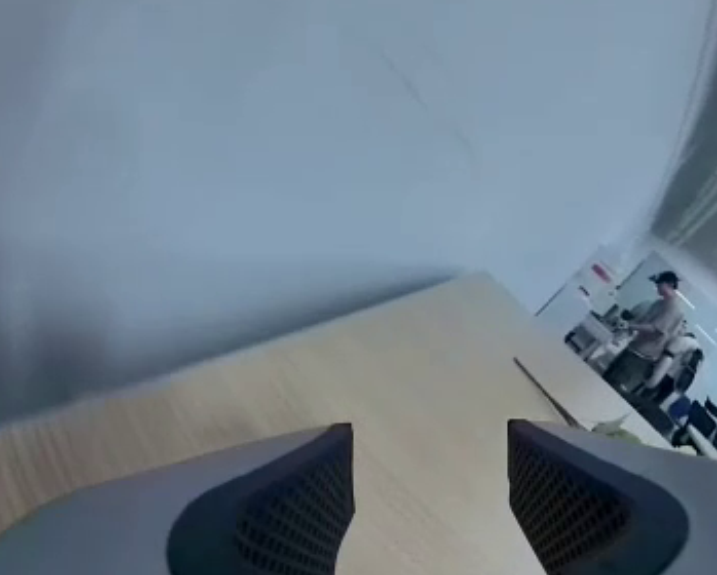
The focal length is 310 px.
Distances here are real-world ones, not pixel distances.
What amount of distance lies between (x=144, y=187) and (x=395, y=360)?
1.070 feet

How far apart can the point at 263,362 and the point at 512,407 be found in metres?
0.289

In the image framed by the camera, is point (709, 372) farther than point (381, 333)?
Yes

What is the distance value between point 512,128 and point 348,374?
1.912 ft

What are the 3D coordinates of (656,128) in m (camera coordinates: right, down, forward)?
(1.372, -0.770, 0.942)

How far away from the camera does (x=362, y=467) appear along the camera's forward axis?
7.04 inches

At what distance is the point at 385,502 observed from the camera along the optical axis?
0.540 ft

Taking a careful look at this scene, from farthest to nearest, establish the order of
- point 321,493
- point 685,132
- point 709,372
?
1. point 709,372
2. point 685,132
3. point 321,493

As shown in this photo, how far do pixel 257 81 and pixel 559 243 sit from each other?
1442 millimetres

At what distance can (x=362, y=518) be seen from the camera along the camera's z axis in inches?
5.90

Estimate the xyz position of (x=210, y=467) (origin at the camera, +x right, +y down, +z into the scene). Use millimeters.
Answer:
(-39, 45, 73)

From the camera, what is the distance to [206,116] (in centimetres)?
29.7

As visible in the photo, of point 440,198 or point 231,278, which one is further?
point 440,198

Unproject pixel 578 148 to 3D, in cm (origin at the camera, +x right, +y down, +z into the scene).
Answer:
(63.8, -41.9, 72.3)

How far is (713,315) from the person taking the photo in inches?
99.70

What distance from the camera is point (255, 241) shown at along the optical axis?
442 mm

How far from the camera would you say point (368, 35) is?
0.303 meters

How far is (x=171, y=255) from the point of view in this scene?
0.388 m

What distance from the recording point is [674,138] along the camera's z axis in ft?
3.998

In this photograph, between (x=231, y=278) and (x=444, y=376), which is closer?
(x=444, y=376)

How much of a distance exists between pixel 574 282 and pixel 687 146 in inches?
63.08

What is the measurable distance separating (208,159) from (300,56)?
0.151 m

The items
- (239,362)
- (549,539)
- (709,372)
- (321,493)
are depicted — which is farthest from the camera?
(709,372)
